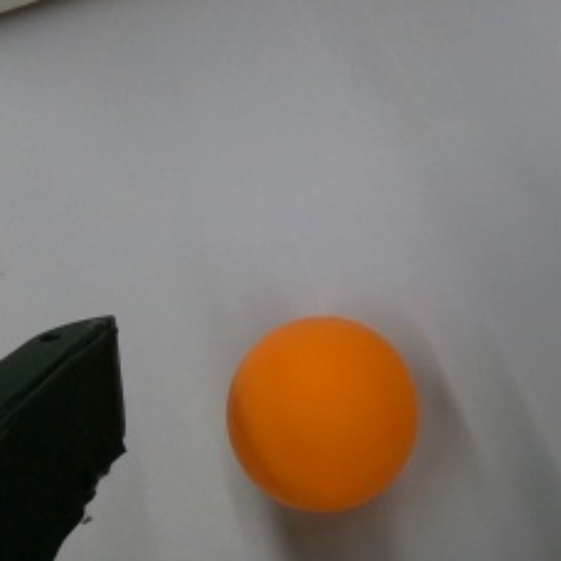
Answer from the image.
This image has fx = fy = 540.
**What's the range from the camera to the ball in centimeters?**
9.9

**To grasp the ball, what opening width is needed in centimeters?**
3.9

